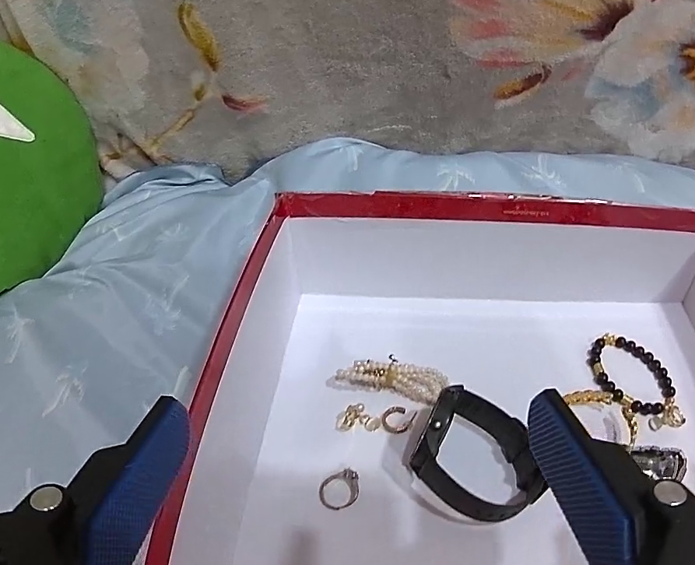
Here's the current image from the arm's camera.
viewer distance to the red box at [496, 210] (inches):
11.6
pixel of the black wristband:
[472, 455]
